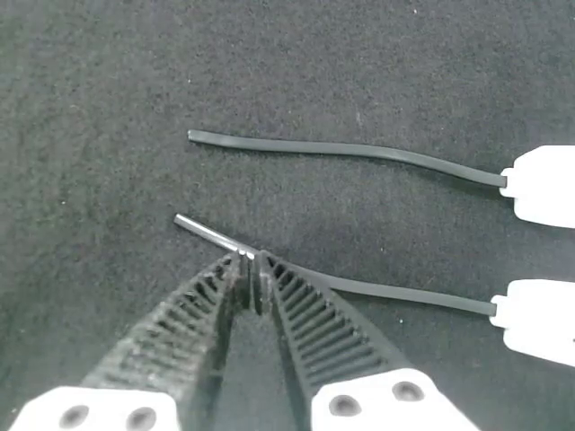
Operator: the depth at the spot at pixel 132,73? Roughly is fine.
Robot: 178 mm.
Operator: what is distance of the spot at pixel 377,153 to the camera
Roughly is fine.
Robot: 173 mm.
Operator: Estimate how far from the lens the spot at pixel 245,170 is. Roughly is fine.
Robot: 171 mm.
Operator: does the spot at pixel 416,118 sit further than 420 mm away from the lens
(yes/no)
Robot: No.
